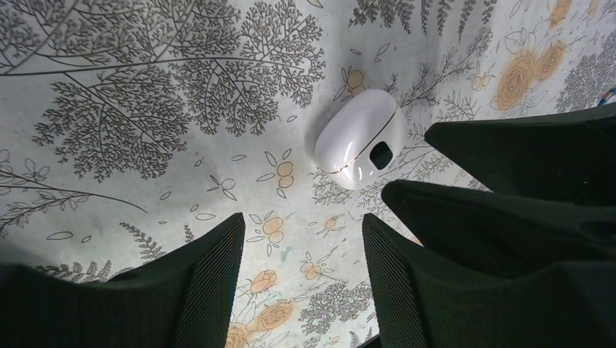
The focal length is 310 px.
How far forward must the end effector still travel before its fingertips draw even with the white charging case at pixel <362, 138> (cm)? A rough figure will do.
3cm
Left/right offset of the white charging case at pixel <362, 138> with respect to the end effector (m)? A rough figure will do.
right: 0.03m
